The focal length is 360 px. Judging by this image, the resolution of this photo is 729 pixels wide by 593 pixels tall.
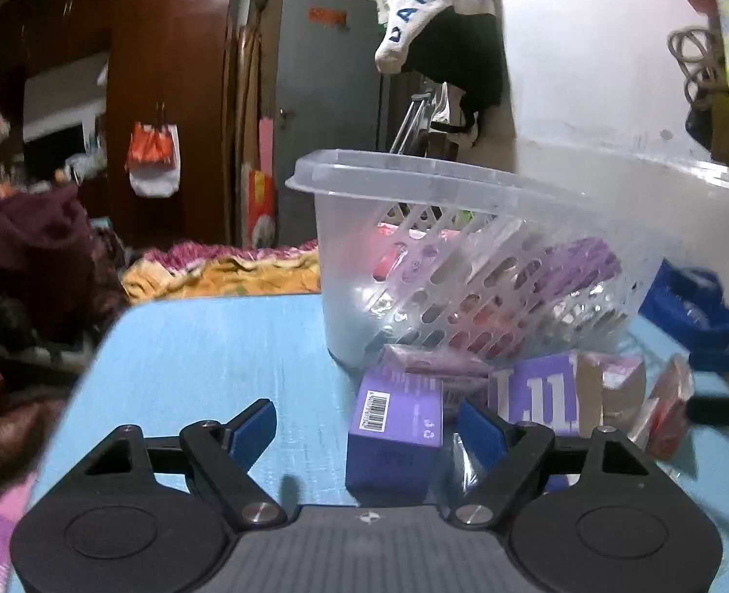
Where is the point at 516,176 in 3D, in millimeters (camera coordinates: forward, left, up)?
(343, -159, 128)

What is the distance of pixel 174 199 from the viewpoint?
77.75 inches

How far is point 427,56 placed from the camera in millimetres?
990

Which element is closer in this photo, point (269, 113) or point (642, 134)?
point (642, 134)

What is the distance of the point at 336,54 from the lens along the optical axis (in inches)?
83.80

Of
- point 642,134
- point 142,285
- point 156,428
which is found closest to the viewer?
point 156,428

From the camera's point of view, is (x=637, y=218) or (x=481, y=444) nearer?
(x=481, y=444)

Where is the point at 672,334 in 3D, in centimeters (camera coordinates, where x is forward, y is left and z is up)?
(48.6, -57.0, -5.6)

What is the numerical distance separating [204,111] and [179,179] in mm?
445

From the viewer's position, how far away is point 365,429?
0.137m

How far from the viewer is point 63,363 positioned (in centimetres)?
54.8

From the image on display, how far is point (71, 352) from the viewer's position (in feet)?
1.869

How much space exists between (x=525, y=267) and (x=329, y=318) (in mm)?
124

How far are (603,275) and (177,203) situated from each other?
2.300 m

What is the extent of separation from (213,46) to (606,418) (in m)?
2.395

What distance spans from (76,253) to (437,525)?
837 mm

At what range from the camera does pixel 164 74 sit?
5.335 ft

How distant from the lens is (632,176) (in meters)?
0.677

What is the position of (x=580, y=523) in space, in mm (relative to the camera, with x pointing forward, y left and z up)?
(48, -40, -41)

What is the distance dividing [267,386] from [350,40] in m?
2.665

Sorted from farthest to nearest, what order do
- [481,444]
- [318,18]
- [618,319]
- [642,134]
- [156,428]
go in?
[318,18] > [642,134] > [618,319] > [156,428] > [481,444]

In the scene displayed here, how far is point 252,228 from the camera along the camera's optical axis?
92.31 inches

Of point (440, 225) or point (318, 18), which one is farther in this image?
point (318, 18)
